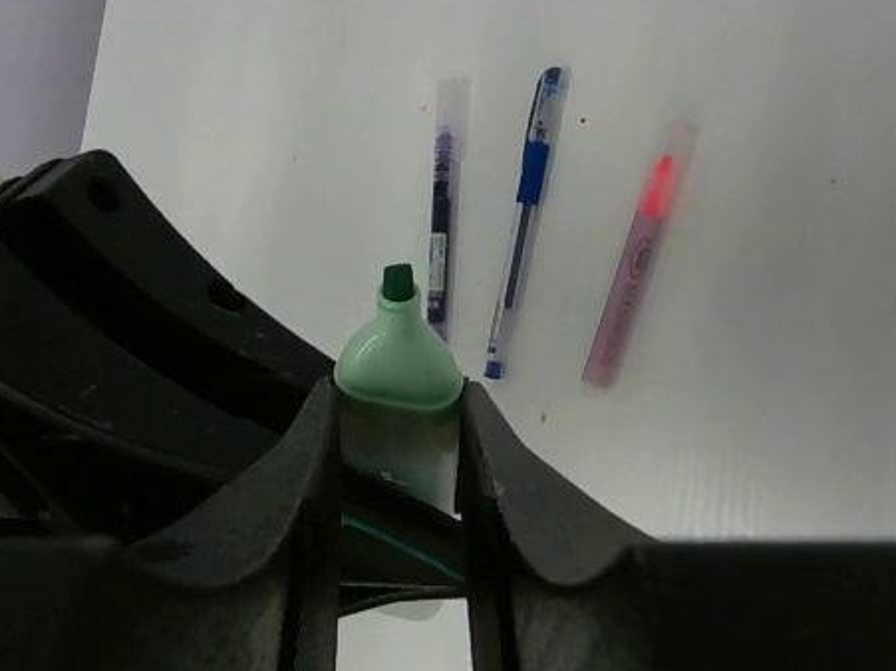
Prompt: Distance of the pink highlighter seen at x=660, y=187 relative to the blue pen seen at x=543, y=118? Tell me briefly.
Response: Somewhere around 7.1 centimetres.

